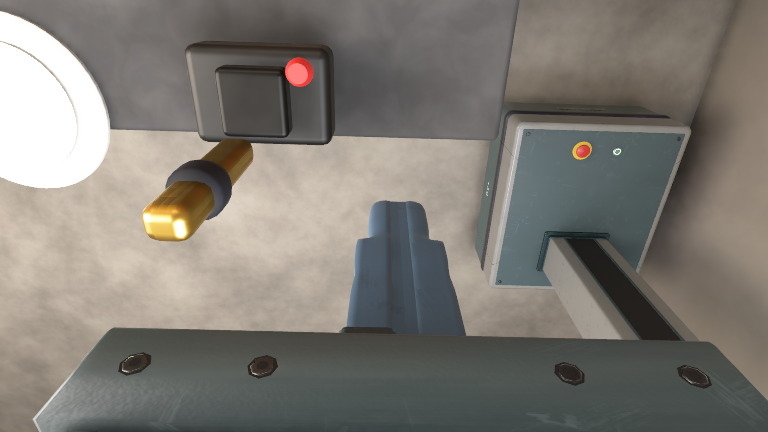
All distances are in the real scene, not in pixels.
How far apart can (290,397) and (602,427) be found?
46mm

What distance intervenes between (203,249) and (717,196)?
1635 mm

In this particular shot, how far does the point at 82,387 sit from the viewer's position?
0.210ft

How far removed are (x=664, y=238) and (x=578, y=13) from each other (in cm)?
79.0

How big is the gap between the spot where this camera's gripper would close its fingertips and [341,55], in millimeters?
319

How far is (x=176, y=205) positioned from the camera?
220 mm

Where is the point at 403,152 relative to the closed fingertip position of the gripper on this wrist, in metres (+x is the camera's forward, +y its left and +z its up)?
(1.180, -0.057, 0.206)

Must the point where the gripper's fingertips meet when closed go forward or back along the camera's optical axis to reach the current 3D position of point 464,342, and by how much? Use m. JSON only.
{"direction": "back", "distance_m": 0.089}

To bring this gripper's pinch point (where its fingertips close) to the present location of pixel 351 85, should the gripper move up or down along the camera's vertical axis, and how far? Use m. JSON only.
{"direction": "up", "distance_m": 0.141}

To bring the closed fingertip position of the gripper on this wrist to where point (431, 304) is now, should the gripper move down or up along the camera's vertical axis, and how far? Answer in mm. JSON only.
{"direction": "down", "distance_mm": 19}

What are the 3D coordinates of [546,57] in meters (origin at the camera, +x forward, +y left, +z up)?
(1.213, -0.468, 0.457)

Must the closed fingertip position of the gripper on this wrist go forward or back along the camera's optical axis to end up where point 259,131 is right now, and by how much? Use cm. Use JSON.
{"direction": "forward", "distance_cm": 20.9}

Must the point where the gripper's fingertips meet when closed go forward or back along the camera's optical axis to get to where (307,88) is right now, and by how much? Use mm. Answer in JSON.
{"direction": "forward", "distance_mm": 216}

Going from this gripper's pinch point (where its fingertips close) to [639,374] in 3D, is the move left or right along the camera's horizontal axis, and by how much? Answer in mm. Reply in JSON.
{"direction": "right", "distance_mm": 37}

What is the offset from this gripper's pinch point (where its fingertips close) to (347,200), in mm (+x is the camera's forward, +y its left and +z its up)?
(1258, 128, 55)

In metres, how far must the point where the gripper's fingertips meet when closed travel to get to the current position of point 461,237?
1.352

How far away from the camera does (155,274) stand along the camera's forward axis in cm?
156.2

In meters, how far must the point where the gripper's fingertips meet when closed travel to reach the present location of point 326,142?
0.260

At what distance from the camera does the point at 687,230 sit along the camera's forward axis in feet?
4.278

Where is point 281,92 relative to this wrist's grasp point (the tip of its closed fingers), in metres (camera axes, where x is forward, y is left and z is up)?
(0.194, 0.092, 0.108)
